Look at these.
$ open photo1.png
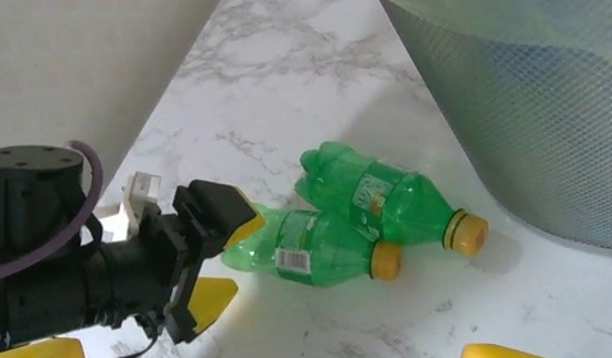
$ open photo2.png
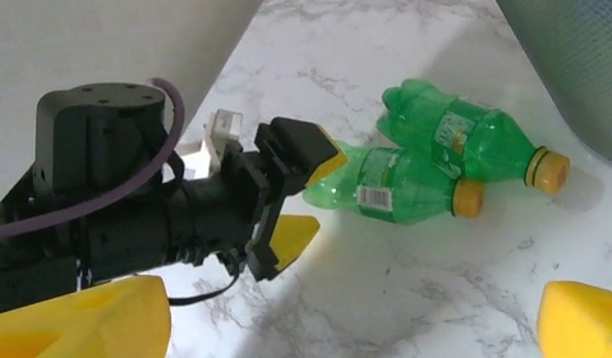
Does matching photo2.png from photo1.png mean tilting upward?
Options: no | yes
no
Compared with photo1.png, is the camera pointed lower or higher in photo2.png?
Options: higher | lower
lower
